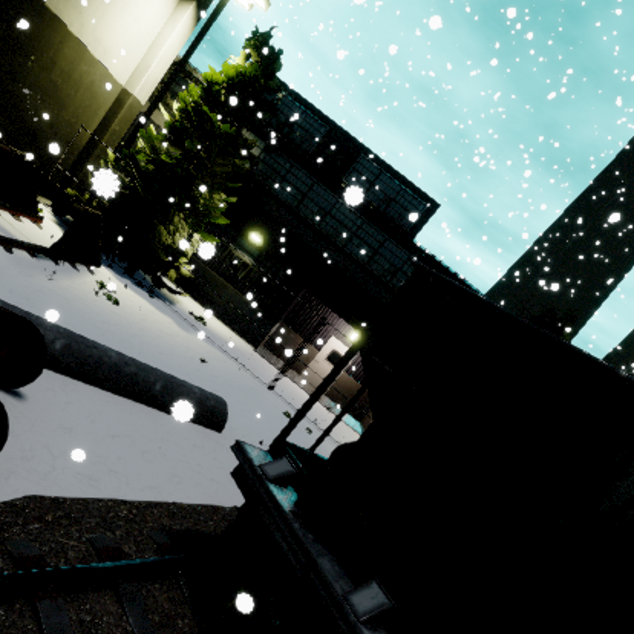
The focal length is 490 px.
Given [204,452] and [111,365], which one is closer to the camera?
[111,365]

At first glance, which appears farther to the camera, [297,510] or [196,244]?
[196,244]

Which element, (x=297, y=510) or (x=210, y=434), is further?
(x=210, y=434)

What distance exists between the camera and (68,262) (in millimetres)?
12674

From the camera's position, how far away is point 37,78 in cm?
1446

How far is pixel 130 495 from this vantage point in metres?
5.94

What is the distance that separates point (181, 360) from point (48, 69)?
32.0 ft

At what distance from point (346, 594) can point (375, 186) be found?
2244cm

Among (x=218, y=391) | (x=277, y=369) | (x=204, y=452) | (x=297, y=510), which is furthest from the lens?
(x=277, y=369)

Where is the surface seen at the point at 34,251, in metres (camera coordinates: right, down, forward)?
(-6.78, -1.52, 11.32)

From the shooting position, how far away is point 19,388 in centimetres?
603

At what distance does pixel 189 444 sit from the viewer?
8466 millimetres

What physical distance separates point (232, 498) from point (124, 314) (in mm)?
6777

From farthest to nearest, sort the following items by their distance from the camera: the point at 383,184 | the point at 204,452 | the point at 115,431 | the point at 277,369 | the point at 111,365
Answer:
the point at 383,184 > the point at 277,369 > the point at 204,452 > the point at 111,365 > the point at 115,431

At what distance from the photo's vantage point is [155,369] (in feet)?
29.6

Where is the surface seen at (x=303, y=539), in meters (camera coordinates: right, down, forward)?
(-0.13, 2.13, 4.48)

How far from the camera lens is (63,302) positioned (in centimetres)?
1027

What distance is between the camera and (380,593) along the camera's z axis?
409 cm

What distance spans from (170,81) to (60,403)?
13.8 meters

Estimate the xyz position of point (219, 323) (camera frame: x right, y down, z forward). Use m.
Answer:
(-4.31, 0.38, 21.09)

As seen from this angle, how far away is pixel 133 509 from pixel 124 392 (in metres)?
2.99

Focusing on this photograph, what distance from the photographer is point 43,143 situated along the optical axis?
1625cm

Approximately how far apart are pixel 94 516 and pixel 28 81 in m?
14.2
